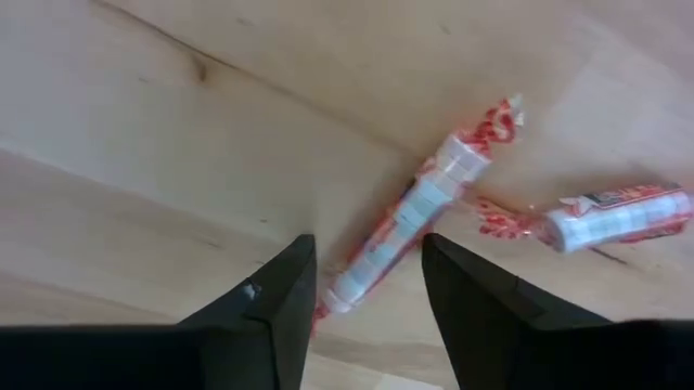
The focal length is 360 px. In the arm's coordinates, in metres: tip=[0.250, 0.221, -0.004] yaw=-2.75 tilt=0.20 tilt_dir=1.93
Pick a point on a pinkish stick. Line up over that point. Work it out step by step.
Pinkish stick: pixel (418, 221)
Spot straight below the gripper: (378, 252)
Gap right in the image ≈ 0.009 m
Gap up in the image ≈ 0.017 m
Image right, in the arm's axes = (cos(yaw), sin(yaw)) = (cos(-2.75), sin(-2.75)) = (-0.924, -0.382)
Image up, in the arm's axes = (-sin(yaw), cos(yaw)) = (0.382, -0.924)
Move = gap right * image right + gap up * image up = 0.009 * (-0.924, -0.382) + 0.017 * (0.382, -0.924) = (-0.002, -0.019) m
Goal = tip + move = (0.250, 0.221) + (-0.002, -0.019) = (0.248, 0.202) m
Distance to move = sqrt((-0.002)^2 + (-0.019)^2) = 0.019 m
Lined up before moving (within 0.02 m)? 0.019 < 0.02, so yes
